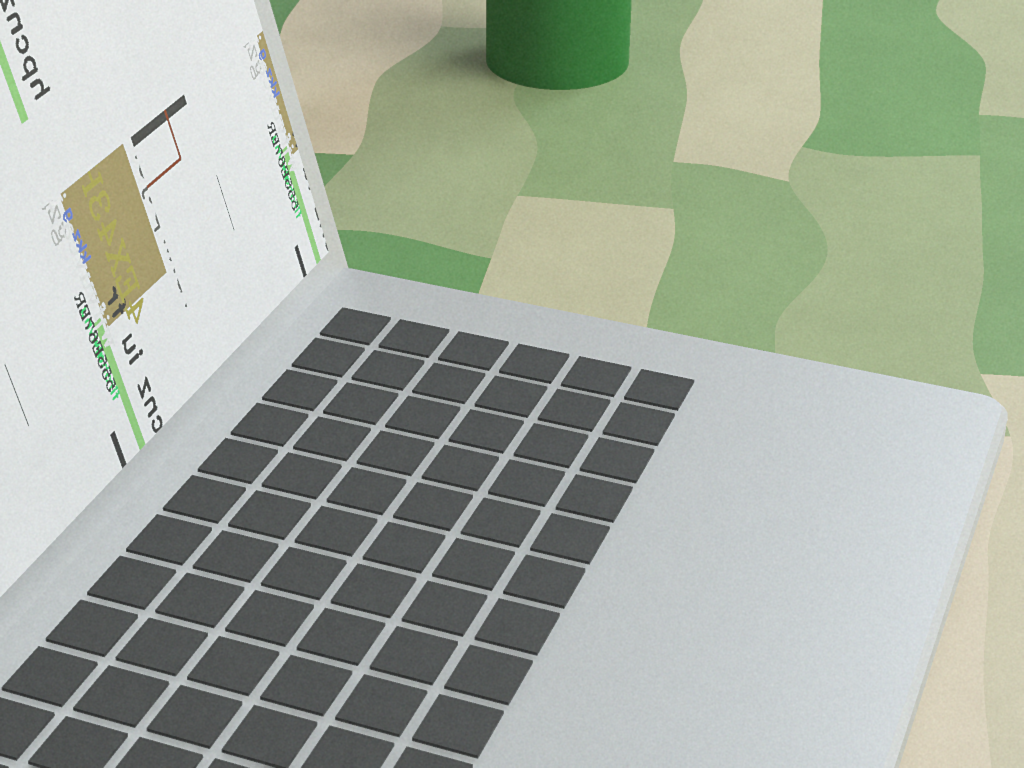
[INFO] depth to point (843,141): 75.3cm
[INFO] camera depth of point (255,216): 59.9cm
[INFO] depth of point (332,171): 72.9cm
[INFO] point (270,377) camera range: 59.2cm
[INFO] sensor-to-point (326,201) distance: 63.7cm
